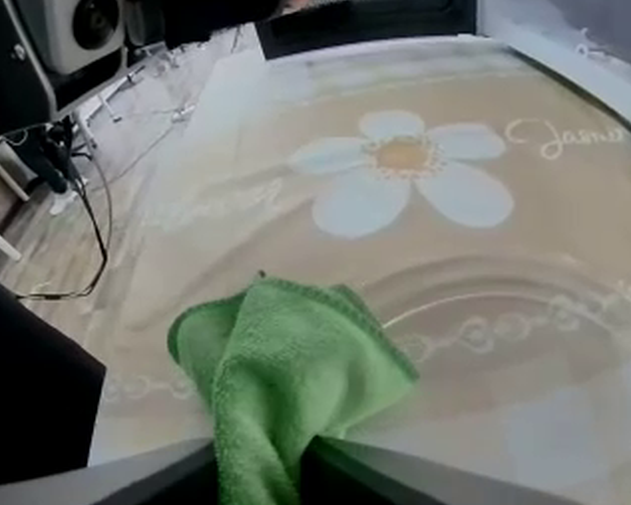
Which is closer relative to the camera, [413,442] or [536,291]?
[413,442]

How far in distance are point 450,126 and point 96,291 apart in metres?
1.736

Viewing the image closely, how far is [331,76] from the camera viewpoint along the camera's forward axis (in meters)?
0.397

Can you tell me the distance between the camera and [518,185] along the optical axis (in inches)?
7.97

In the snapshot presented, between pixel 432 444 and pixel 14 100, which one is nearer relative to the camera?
pixel 14 100

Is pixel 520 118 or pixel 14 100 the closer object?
pixel 14 100

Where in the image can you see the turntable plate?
(620, 384)

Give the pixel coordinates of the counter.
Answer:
(221, 195)

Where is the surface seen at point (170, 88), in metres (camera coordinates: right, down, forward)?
(-1.839, -2.242, 3.507)

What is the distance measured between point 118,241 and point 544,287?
1973mm

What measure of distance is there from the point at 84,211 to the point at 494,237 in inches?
104.33

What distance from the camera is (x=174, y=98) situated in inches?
125.34

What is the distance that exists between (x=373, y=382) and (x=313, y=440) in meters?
0.032

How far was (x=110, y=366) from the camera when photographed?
15.7cm

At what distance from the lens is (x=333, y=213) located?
21.1 cm

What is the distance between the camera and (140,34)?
0.090m

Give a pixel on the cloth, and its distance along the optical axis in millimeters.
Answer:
(273, 384), 93 millimeters

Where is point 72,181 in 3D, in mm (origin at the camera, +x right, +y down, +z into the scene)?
(-2207, -728, 2243)

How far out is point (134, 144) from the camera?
101.77 inches

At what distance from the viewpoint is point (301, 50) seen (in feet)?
1.512
